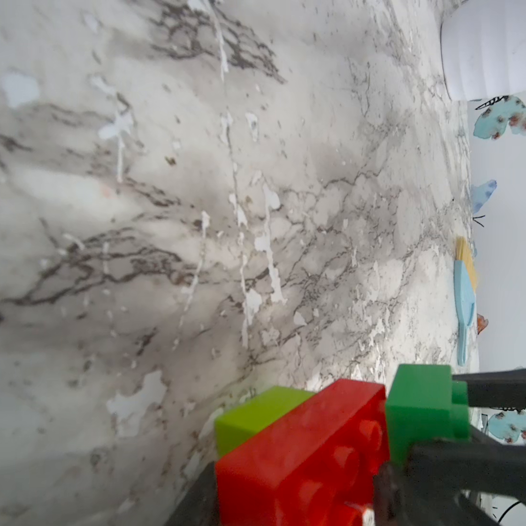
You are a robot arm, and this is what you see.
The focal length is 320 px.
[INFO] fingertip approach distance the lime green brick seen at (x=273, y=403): 0.6 in
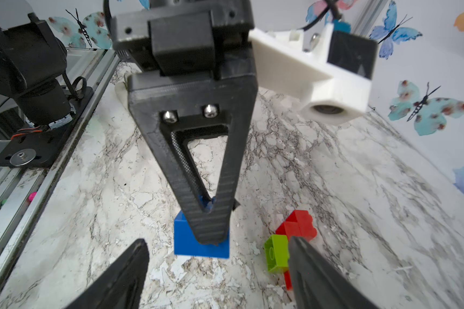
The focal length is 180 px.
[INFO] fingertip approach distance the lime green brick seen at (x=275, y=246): 3.1 in
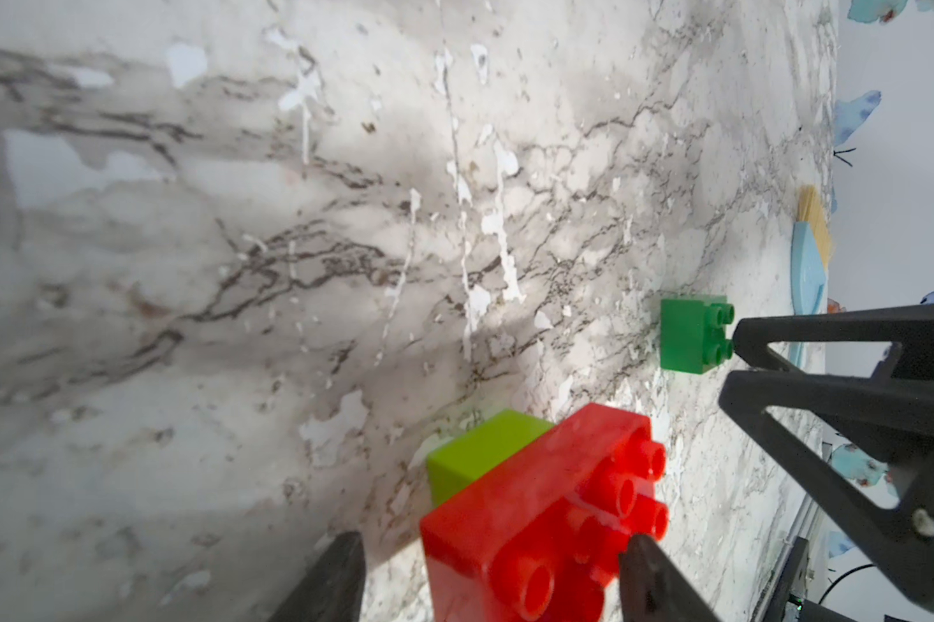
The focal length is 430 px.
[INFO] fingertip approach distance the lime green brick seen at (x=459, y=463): 0.6 in
